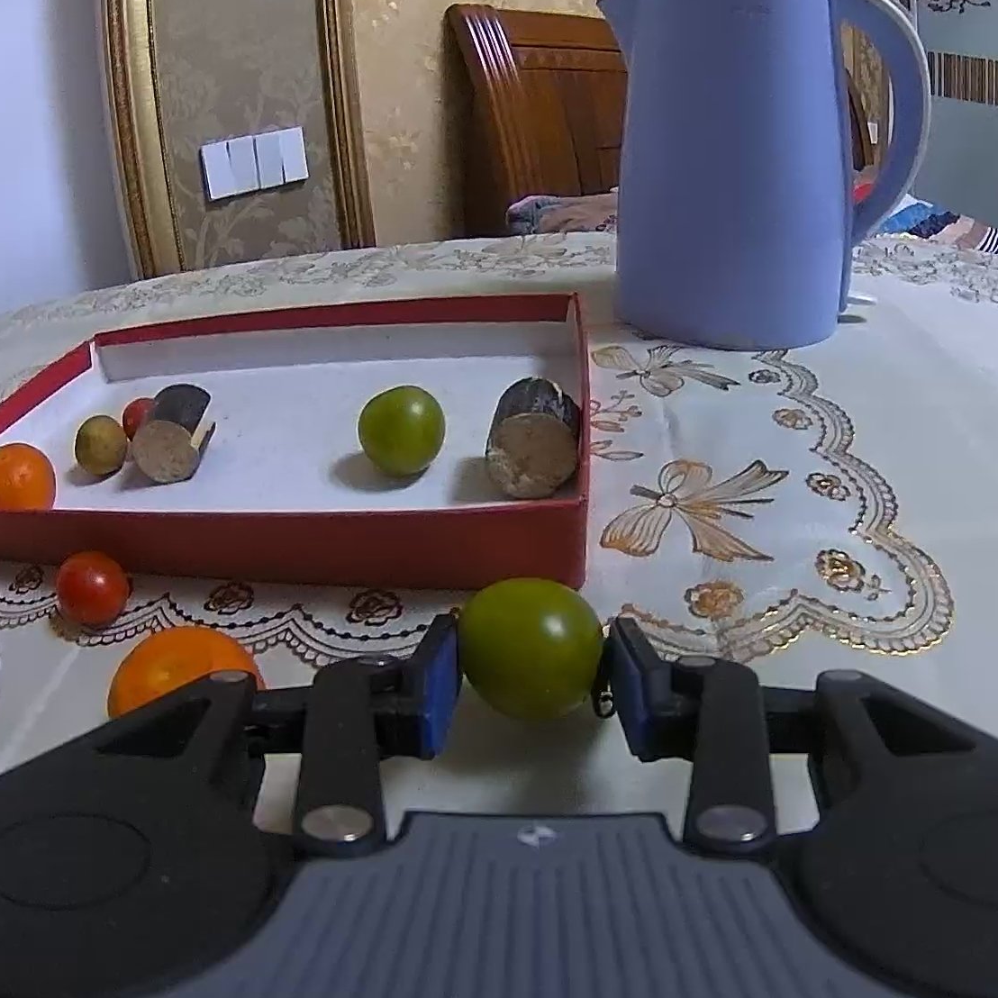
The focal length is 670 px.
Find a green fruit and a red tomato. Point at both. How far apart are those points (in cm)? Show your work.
Green fruit: at (530, 638), depth ≈ 12.7 cm
Red tomato: at (90, 581), depth ≈ 19.0 cm
Offset across the image ≈ 15.0 cm
Depth offset = 19.0 - 12.7 = 6.3 cm
Distance = sqrt(offset across the image^2 + depth offset^2) = sqrt(15.0^2 + 6.3^2) = 16.3 cm
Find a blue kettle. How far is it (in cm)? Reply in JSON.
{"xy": [740, 223], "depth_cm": 34.8}
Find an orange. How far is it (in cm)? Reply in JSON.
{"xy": [180, 654], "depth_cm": 14.9}
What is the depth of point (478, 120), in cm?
118.9
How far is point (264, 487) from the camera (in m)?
0.267
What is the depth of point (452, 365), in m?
0.356
